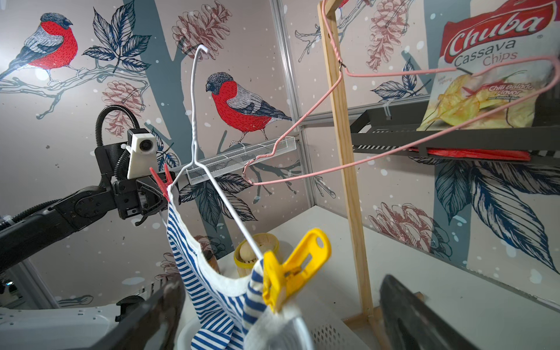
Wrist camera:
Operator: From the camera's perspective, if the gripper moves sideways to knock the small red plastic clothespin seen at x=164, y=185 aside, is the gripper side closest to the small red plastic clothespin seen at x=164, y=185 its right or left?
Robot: Left
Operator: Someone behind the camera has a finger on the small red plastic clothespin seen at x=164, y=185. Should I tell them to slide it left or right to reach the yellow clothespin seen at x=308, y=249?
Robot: Right
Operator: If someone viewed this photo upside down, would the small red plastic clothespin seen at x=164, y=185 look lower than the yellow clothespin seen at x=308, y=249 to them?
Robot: Yes
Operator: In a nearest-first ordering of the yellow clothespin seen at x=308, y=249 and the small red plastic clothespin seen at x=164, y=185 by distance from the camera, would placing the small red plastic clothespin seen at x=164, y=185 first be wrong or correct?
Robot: Wrong
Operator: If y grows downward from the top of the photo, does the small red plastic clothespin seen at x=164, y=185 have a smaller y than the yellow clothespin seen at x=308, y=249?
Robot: Yes
